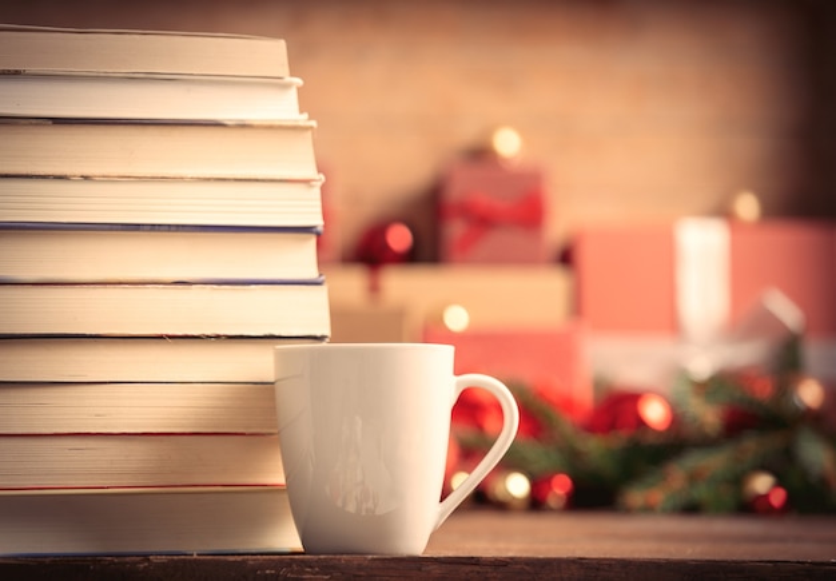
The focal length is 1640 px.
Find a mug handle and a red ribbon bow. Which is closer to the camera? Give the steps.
Mug handle: pixel (494, 449), depth: about 75.3 cm
Red ribbon bow: pixel (492, 215), depth: about 174.8 cm
Depths: 75.3 < 174.8
Closer: mug handle
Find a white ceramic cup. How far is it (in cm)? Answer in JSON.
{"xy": [374, 442], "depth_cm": 73.1}
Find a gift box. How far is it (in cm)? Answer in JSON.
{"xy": [526, 361], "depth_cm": 138.9}
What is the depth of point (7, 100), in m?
0.75
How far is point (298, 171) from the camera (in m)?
0.76
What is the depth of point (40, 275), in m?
0.75
